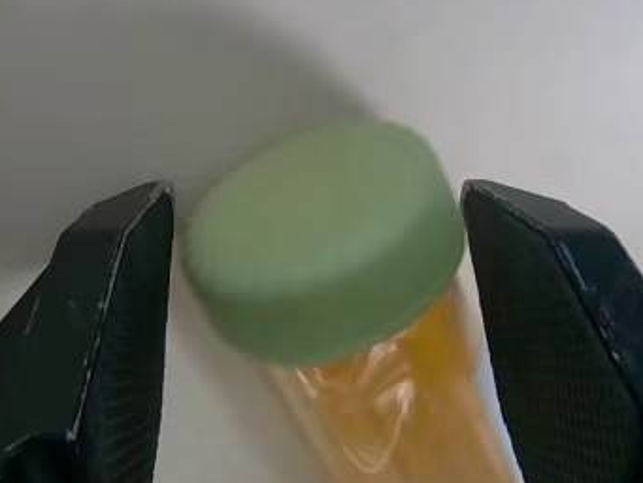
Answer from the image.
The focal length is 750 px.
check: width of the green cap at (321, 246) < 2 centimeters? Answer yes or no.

No.

